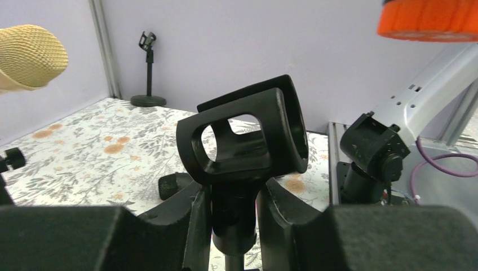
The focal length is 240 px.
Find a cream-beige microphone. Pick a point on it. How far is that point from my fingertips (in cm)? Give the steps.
Where the fingertips would meet: pixel (236, 168), depth ≈ 14.9 cm
Cream-beige microphone: pixel (29, 56), depth ≈ 18.1 cm
Forward = object depth - fingertip depth = 18.1 - 14.9 = 3.2 cm
Right of the fingertips ≈ -15.7 cm
Down from the fingertips ≈ -8.0 cm
Straight-line distance = √(forward² + right² + down²) = √(3.2² + (-15.7)² + (-8.0)²) = 17.9 cm
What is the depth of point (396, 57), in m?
0.591
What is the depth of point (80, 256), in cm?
2.9
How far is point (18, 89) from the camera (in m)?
0.198
